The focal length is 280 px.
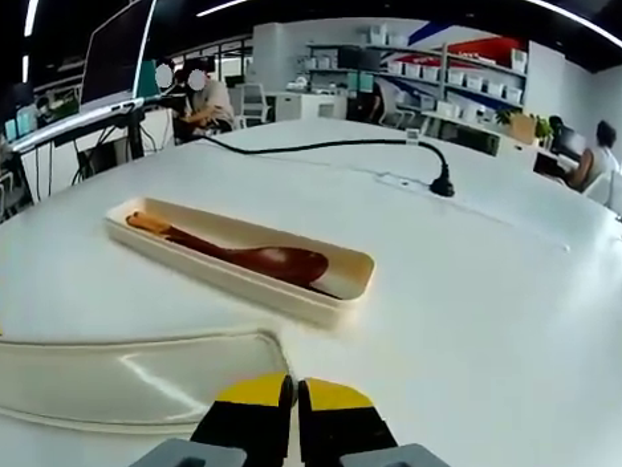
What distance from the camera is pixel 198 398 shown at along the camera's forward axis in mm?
108

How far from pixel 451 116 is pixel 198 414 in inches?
120.16

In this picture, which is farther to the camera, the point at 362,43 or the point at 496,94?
the point at 362,43

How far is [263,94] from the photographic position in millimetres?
3062

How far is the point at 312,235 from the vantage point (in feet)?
0.801

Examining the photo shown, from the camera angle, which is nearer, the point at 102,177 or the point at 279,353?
the point at 279,353

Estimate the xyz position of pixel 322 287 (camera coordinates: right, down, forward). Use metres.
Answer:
(0.007, 0.033, 0.171)

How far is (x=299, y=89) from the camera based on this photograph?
12.203 feet

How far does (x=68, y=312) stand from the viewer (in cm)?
13.7

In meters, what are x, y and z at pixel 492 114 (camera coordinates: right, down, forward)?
(1.875, -1.248, 2.255)

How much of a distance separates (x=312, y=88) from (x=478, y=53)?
9.155 feet

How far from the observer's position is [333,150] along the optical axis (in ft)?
1.698

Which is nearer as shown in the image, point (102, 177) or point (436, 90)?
point (102, 177)

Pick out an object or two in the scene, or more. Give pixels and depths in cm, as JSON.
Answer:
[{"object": "white counter", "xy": [499, 319], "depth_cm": 16.1}]

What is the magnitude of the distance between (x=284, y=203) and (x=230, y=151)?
0.843 feet

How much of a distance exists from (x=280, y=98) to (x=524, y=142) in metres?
2.650

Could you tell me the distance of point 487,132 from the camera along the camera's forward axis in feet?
6.899

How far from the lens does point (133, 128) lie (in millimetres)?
550
